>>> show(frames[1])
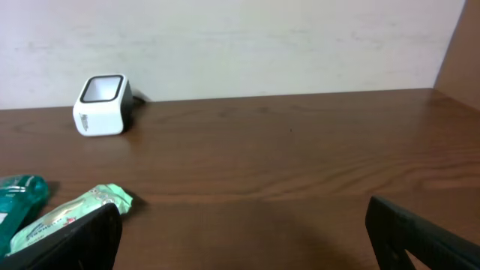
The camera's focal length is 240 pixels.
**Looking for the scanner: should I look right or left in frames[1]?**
left

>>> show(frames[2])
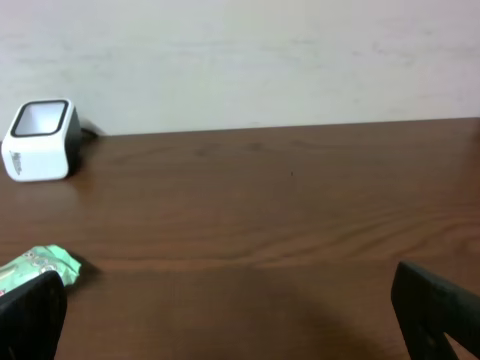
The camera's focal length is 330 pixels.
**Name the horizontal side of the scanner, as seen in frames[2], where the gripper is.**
right

